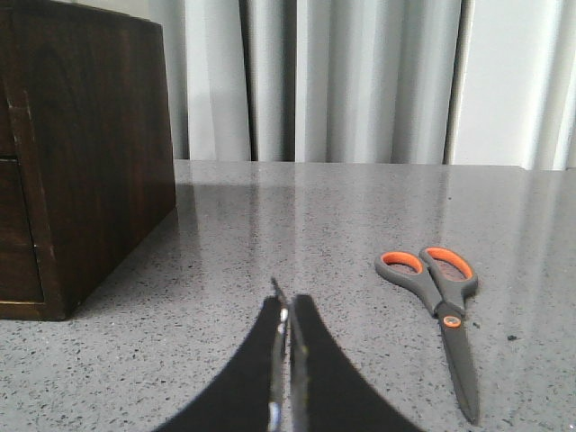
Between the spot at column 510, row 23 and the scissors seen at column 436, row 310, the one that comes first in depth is the scissors seen at column 436, row 310.
